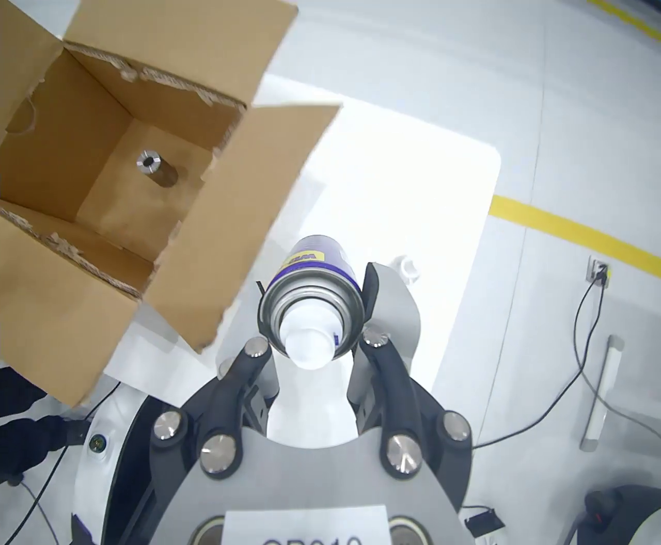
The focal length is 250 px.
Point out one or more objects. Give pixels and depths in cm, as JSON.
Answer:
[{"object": "spray can", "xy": [318, 268], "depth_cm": 10.0}]

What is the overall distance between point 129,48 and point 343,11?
4.794 ft

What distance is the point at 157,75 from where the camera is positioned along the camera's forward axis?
27.7cm

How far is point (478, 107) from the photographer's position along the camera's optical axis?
1115 mm

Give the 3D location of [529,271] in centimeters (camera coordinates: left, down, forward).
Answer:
(-82.4, 0.7, 97.8)

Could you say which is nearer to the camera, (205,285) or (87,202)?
(205,285)

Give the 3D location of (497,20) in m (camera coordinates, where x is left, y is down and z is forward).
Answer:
(-0.917, -1.326, 1.178)

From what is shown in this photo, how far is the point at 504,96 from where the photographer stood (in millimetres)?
1120

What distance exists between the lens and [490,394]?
0.913m

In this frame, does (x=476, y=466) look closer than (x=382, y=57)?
Yes

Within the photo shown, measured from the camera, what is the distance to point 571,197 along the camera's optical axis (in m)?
1.050

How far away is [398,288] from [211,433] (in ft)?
0.269

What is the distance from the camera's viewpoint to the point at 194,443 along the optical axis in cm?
7.0

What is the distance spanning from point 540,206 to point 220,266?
4.447 feet

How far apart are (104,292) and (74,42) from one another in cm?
34.2

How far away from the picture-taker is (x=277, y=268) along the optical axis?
1.323 ft

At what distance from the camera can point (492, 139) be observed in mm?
1094

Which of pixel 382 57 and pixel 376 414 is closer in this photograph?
pixel 376 414
